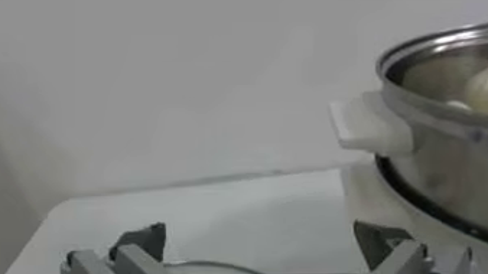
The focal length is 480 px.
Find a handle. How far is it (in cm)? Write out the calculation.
Pixel: (371, 130)
Endpoints: (338, 138), (400, 118)
Apparent span = sqrt((400 - 338)^2 + (138 - 118)^2) = 65 px
Physical span ≈ 4.1 cm
Depth = focal length * physical span / apparent span = 480 * 4.1 / 65 = 30.3 cm
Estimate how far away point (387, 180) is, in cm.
33.0
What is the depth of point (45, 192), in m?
0.72
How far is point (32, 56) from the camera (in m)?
0.66
